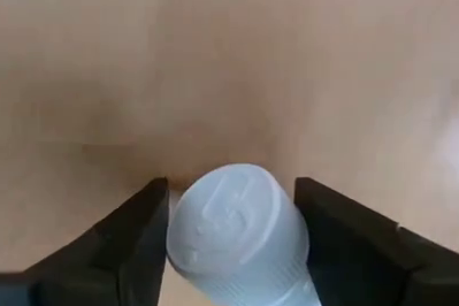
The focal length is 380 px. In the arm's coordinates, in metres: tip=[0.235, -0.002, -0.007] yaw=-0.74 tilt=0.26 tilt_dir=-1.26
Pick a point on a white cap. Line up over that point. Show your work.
White cap: at (236, 237)
Spot straight below the gripper: (225, 203)
Error right in the image: about -0.005 m, after correcting for the viewing angle (in raw pixels, the point is right of the landing spot)
Error up in the image: about 0.009 m, after correcting for the viewing angle (in raw pixels, the point is below the landing spot)
Image right, in the arm's axes = (cos(yaw), sin(yaw)) = (cos(-0.74), sin(-0.74)) = (0.738, -0.674)
Image up, in the arm's axes = (-sin(yaw), cos(yaw)) = (0.674, 0.738)
Move = error right * image right + error up * image up = -0.005 * (0.738, -0.674) + 0.009 * (0.674, 0.738) = (0.002, 0.010) m
Goal = tip + move = (0.235, -0.002) + (0.002, 0.010) = (0.237, 0.008) m
Length of the move = sqrt(0.002^2 + 0.010^2) = 0.010 m
Lined up before moving (within 0.02 m)? 0.010 < 0.02, so yes
